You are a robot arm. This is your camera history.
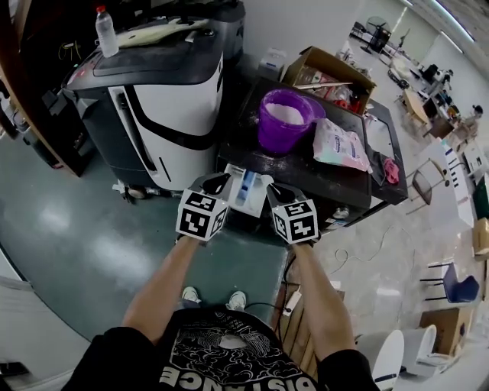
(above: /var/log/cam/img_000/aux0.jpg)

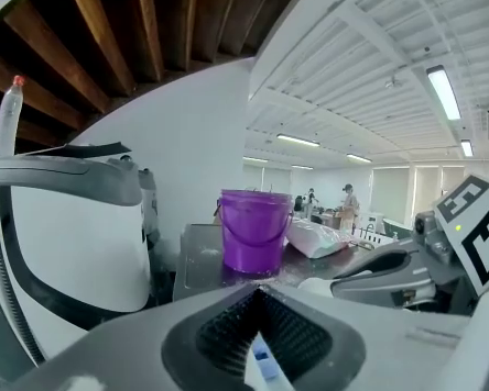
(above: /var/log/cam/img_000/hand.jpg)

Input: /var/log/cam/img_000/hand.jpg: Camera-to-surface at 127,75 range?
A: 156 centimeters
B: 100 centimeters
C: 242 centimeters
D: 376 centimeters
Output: B
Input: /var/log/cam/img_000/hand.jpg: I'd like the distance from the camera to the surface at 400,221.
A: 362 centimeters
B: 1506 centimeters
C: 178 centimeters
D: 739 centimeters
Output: A
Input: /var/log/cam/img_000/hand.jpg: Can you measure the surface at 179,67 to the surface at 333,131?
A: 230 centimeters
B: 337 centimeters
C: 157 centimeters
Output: B
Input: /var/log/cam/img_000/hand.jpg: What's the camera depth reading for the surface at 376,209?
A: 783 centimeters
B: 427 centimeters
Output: B
